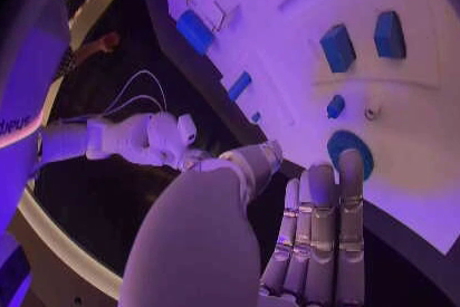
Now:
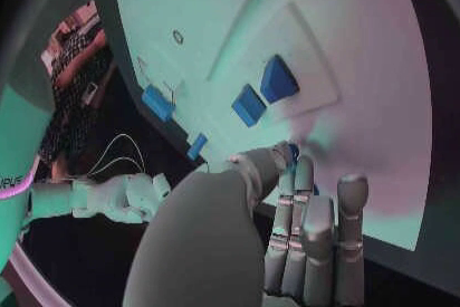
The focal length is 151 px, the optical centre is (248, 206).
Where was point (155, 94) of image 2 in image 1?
[195, 20]
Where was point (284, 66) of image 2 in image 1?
[398, 26]
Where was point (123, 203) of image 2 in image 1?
[142, 144]
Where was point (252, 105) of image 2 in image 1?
[345, 50]
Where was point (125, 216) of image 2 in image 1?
[144, 157]
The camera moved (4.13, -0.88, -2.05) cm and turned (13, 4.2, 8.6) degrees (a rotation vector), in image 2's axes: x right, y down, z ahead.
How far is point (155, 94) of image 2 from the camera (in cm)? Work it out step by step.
Match in image 1: (195, 20)
Lens distortion: too large to triangulate
Depth ≈ 20.8 cm
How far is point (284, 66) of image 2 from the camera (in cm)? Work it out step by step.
Match in image 1: (398, 26)
Lens distortion: too large to triangulate
Depth ≈ 7.5 cm
